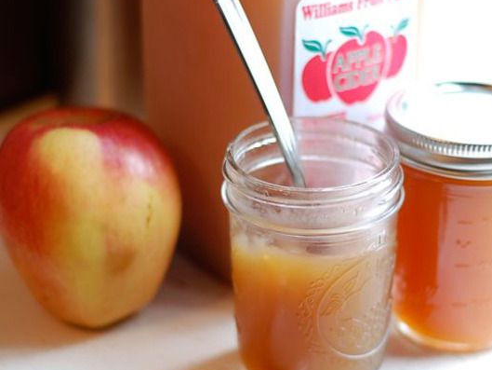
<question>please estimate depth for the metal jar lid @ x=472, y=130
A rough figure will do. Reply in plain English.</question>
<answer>It's 657 millimetres away.</answer>
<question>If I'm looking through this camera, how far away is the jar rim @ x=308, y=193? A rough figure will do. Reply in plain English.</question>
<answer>Maybe 618 millimetres.</answer>
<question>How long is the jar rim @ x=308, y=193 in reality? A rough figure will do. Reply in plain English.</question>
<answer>About 68 millimetres, I think.</answer>
